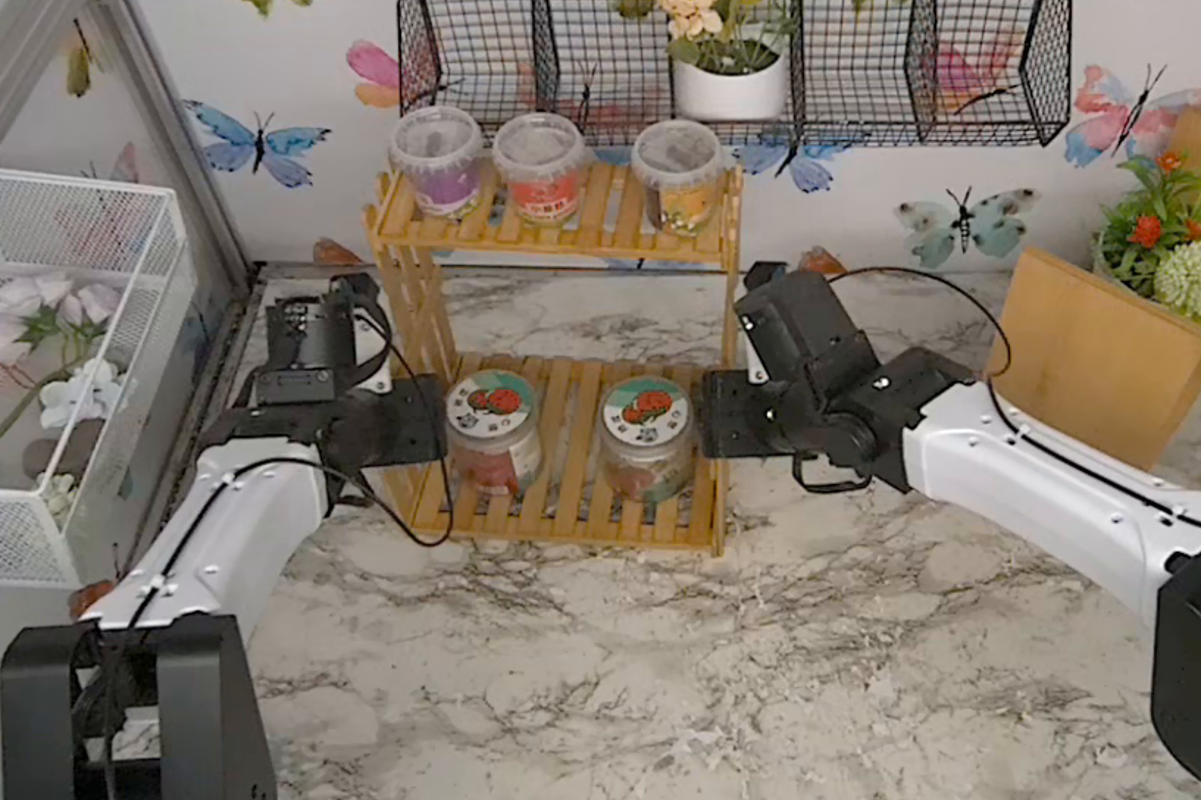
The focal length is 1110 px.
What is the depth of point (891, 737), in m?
0.904
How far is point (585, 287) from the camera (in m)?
1.231
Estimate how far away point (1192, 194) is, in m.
0.955
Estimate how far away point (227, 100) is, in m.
1.104
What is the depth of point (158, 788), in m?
0.459
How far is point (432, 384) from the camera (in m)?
0.865
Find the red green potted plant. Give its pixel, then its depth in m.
(1164, 244), 0.938 m
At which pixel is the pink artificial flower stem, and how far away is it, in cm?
(34, 324), 75.4 cm
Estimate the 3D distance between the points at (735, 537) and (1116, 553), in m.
0.505
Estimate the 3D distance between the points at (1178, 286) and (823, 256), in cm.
41.7
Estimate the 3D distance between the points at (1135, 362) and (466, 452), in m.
0.560
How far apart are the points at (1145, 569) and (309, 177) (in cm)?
95.7
